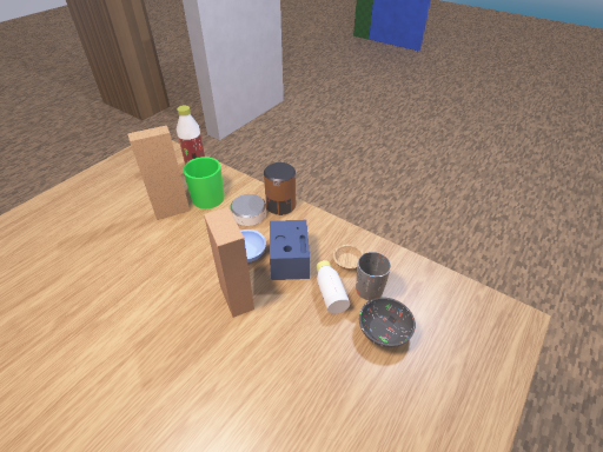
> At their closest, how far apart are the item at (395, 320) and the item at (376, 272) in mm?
Approx. 13 mm.
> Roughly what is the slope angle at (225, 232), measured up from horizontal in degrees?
Approx. 0°.
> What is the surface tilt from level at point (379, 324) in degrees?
Approx. 0°.
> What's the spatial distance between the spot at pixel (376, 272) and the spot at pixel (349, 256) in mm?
Approx. 81 mm.
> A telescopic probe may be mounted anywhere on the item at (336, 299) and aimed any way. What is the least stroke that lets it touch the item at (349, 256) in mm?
Approx. 15 mm.
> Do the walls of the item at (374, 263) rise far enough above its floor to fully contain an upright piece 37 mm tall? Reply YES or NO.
YES.
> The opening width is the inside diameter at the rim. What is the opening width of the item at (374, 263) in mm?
Approx. 59 mm.
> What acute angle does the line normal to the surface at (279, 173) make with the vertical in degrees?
Approx. 2°.
